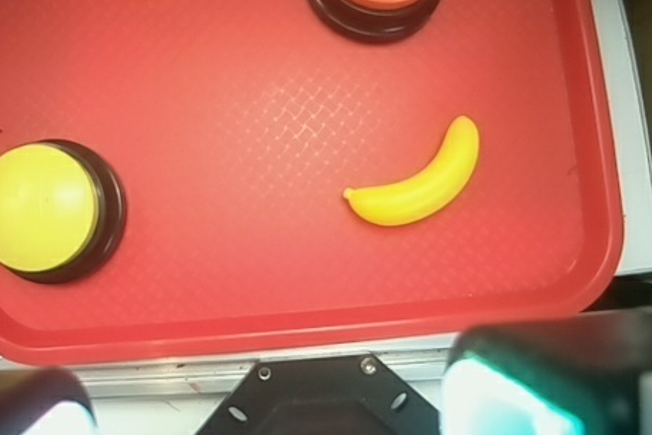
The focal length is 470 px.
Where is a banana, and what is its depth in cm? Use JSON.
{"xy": [421, 181], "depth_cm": 28.4}
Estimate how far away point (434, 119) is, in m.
0.299
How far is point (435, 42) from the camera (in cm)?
30.2
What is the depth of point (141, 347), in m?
0.278
